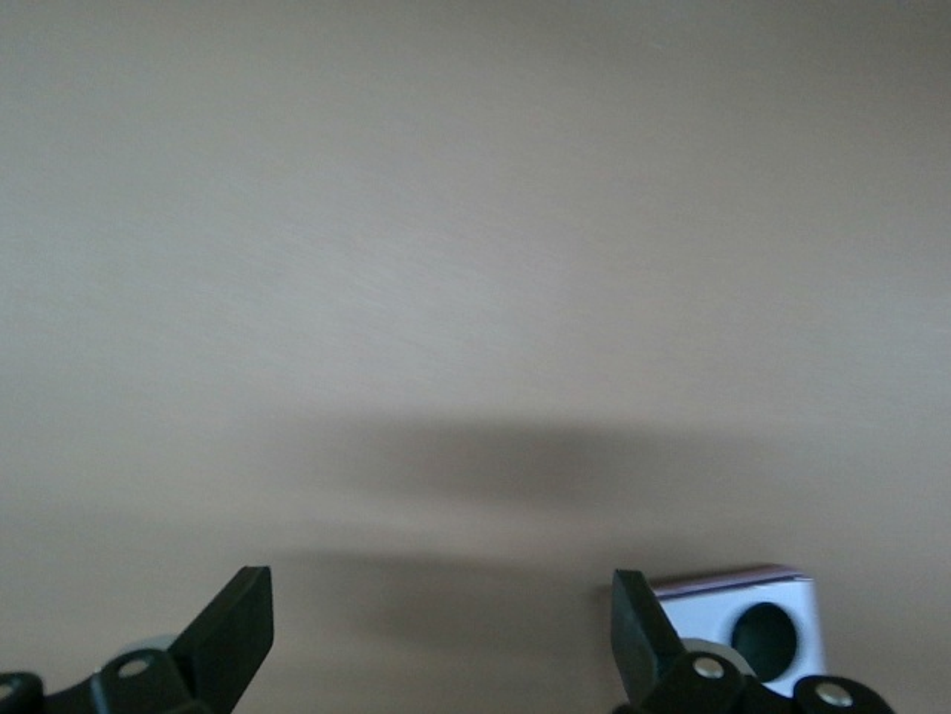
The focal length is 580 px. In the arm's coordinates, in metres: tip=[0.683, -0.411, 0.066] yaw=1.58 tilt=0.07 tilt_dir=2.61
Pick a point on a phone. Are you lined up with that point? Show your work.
Phone: at (737, 619)
Going straight down, the gripper lands at: (449, 506)
Error right in the picture ≈ 0.117 m
Error up in the picture ≈ -0.048 m
Picture right, in the arm's axes = (cos(yaw), sin(yaw)) = (cos(1.58), sin(1.58)) = (-0.009, 1.000)
Picture up, in the arm's axes = (-sin(yaw), cos(yaw)) = (-1.000, -0.009)
Move = error right × picture right + error up × picture up = 0.117 × (-0.009, 1.000) + (-0.048) × (-1.000, -0.009) = (0.047, 0.117) m
Goal = tip + move = (0.683, -0.411) + (0.047, 0.117) = (0.730, -0.294) m
Distance to move = √(0.047² + 0.117²) = 0.126 m
Lined up (within 0.02 m)? 0.126 ≥ 0.02, so no
